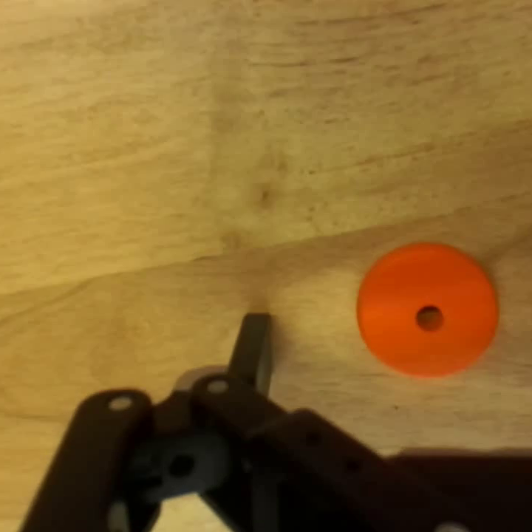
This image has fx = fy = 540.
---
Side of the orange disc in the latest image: right.
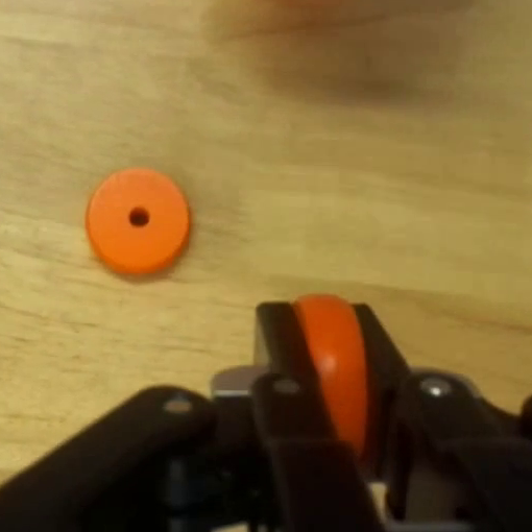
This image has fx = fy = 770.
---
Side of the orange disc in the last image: left.
